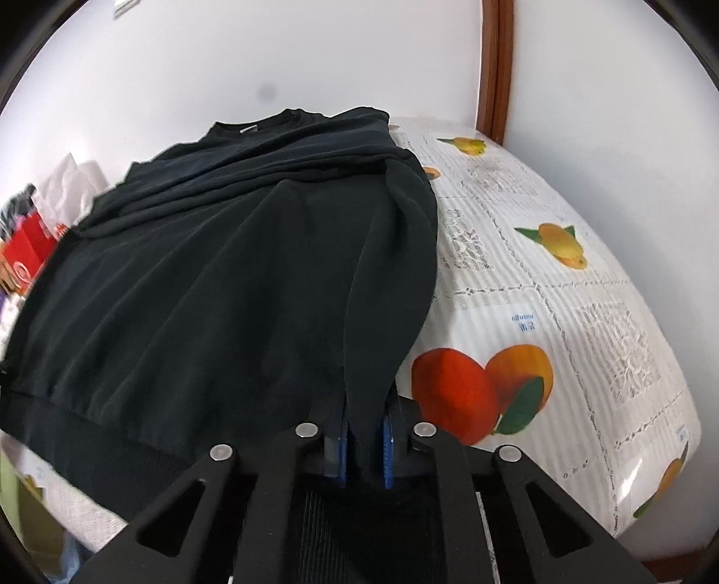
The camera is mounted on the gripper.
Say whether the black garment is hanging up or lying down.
lying down

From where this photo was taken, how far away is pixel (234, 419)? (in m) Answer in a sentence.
It's about 0.107 metres away.

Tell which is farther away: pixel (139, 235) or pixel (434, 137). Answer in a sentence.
Pixel (434, 137) is more distant.

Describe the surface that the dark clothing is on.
a white fruit-print cover

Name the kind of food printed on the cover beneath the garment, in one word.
fruit

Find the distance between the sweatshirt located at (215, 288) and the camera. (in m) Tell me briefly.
Depth: 0.137 metres.

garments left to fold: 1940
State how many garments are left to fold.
1940 garments

